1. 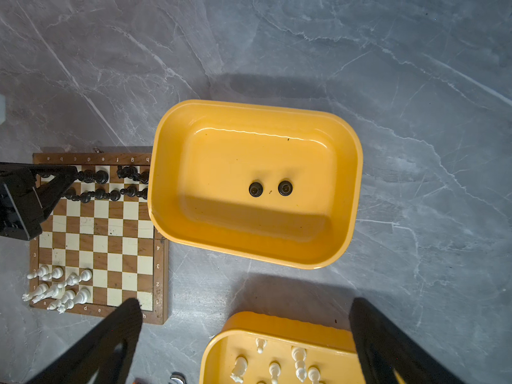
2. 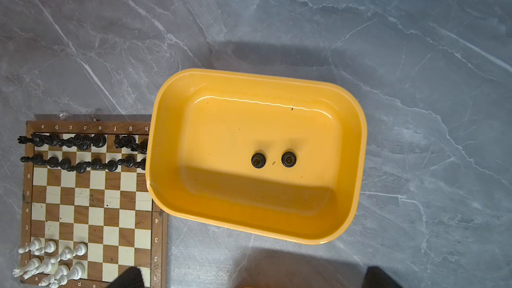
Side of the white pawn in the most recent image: left.
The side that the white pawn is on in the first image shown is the left.
